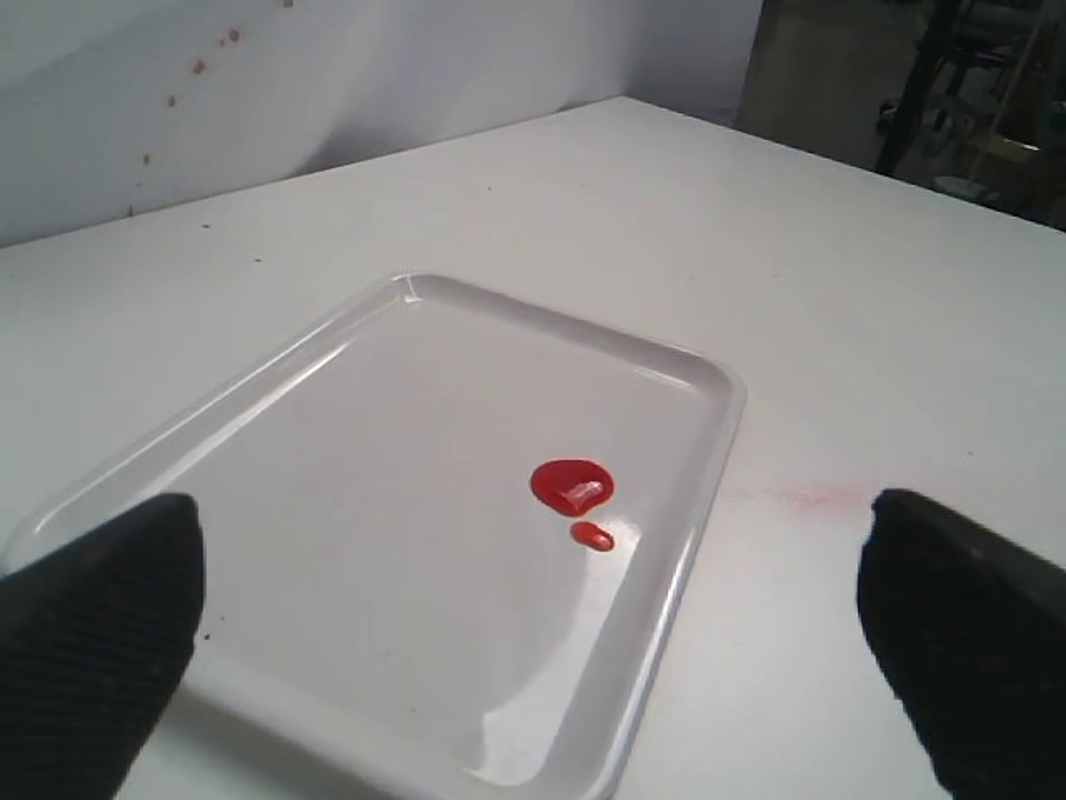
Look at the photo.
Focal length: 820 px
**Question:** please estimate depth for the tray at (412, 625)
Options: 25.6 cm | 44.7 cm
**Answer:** 25.6 cm

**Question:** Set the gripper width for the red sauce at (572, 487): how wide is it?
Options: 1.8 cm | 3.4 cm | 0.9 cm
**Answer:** 3.4 cm

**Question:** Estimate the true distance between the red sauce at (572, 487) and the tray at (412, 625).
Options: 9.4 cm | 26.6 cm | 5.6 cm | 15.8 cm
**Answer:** 9.4 cm

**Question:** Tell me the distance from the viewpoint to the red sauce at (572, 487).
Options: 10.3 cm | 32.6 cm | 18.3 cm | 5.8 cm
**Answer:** 32.6 cm

